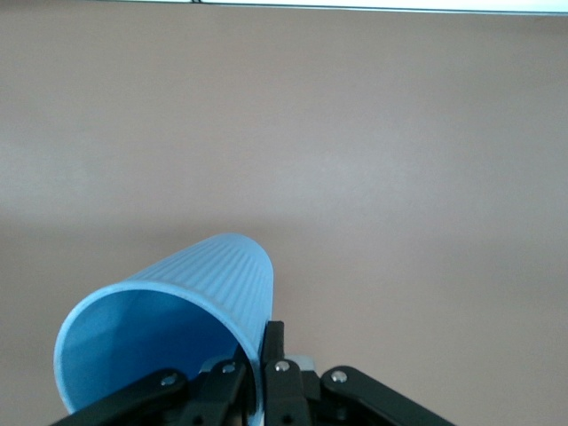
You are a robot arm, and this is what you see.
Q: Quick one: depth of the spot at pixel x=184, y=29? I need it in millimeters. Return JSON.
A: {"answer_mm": 508}
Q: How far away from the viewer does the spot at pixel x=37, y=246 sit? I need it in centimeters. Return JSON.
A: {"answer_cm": 52.6}
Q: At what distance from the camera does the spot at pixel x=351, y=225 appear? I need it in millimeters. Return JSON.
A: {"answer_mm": 521}
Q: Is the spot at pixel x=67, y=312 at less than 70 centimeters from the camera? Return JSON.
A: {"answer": true}
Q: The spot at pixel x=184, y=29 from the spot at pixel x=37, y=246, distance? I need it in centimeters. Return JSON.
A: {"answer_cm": 40.0}
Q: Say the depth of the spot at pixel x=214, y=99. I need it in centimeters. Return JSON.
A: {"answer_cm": 51.3}
